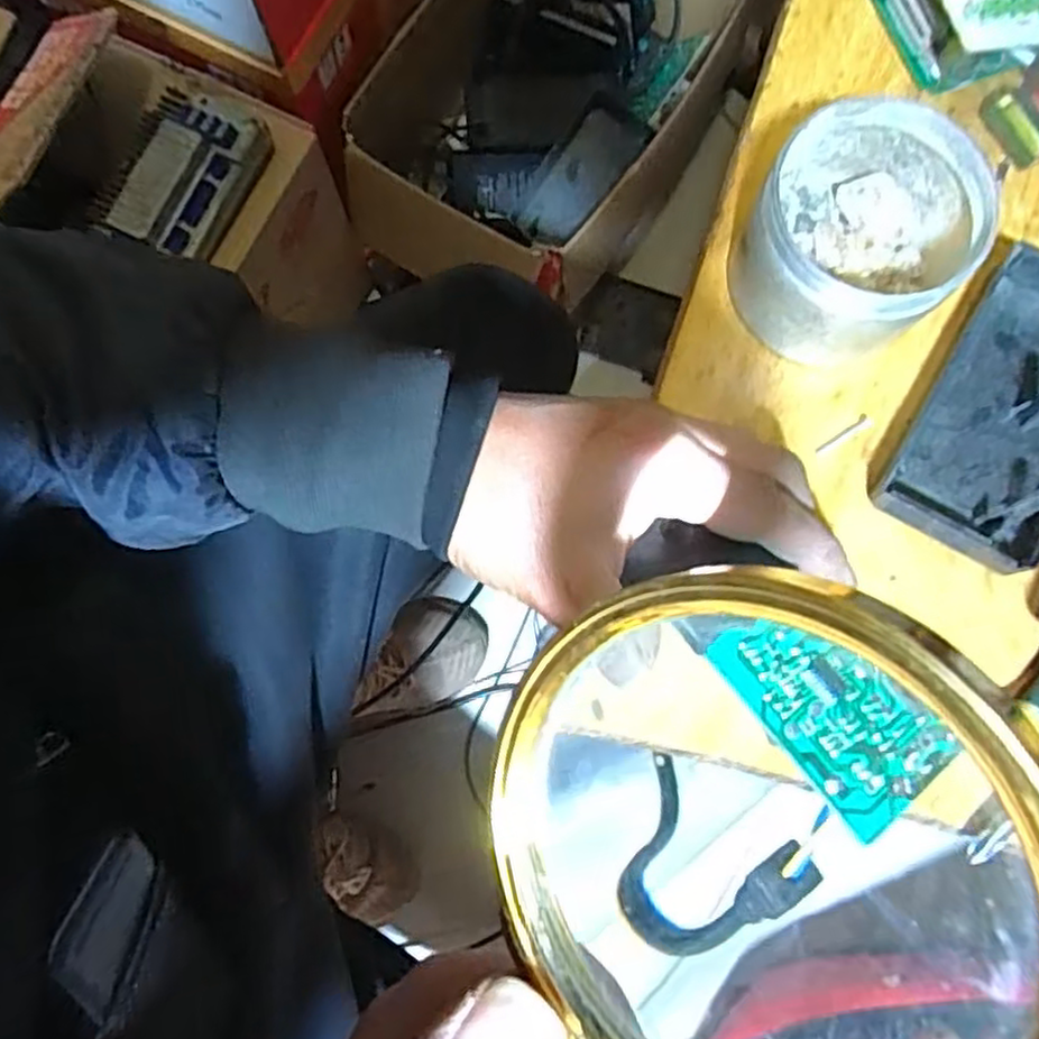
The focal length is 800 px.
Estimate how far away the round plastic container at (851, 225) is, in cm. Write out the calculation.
Opposite edges: (743, 232), (996, 232)
True size ≈ 10.2 cm
Size in pixels = 996 − 743 = 253 px
Distance from the camera = focal length × true size / size in pixels = 800 × 10.2 / 253 = 32.3 cm
